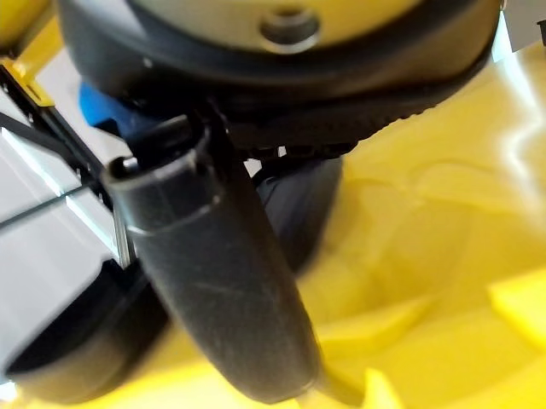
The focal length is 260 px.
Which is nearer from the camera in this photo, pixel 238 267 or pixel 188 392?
pixel 238 267

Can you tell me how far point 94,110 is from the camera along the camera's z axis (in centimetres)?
6.3

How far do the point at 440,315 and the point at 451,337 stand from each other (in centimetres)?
1.0

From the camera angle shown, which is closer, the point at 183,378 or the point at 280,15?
the point at 280,15

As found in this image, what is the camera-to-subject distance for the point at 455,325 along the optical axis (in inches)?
4.16

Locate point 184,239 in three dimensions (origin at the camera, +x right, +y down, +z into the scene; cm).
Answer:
(-2.0, 0.6, 6.1)

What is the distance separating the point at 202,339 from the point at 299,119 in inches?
2.50

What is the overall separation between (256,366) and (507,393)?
8.1cm

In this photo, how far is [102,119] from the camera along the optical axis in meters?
0.063

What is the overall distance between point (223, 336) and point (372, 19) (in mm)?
79

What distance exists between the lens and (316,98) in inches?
2.20

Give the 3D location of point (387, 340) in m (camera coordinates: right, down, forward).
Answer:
(0.052, 0.057, 0.114)

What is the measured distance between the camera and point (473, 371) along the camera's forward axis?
0.090 meters

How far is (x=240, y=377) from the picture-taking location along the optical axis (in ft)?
0.245

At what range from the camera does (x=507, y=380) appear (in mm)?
83

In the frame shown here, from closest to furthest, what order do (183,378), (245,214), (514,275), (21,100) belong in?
1. (245,214)
2. (514,275)
3. (183,378)
4. (21,100)

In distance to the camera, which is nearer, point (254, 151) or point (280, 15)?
point (280, 15)

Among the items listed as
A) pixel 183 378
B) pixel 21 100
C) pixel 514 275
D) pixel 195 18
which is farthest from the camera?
pixel 21 100

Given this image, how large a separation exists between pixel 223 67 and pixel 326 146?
38 mm

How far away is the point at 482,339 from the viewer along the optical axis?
9.7 cm

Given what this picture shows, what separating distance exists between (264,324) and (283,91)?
58 mm

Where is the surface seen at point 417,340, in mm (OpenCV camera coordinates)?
(62, 55, 108)

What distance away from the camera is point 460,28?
0.148 ft
